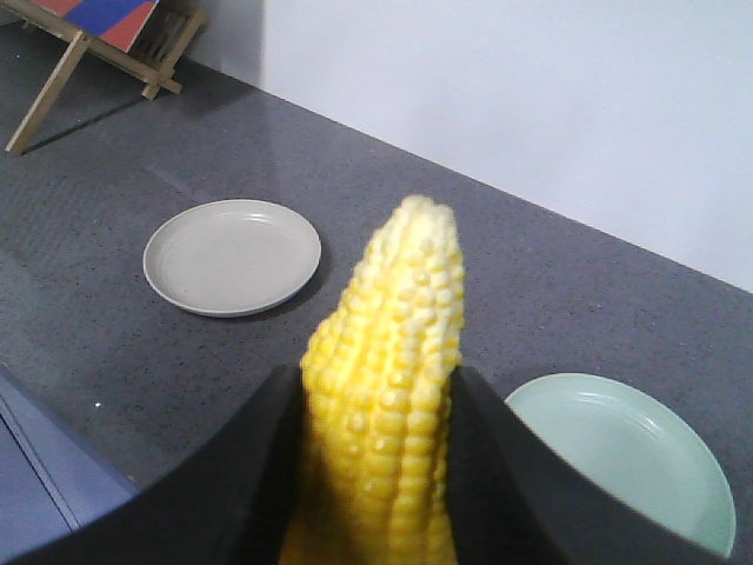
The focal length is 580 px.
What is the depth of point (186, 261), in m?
0.683
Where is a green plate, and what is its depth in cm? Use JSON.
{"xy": [607, 429], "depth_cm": 52.9}
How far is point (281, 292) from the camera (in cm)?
65.0
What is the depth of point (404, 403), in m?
0.101
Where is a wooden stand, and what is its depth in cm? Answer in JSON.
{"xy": [173, 24], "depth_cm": 104.1}
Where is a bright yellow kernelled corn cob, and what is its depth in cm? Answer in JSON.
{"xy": [380, 359], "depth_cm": 10.5}
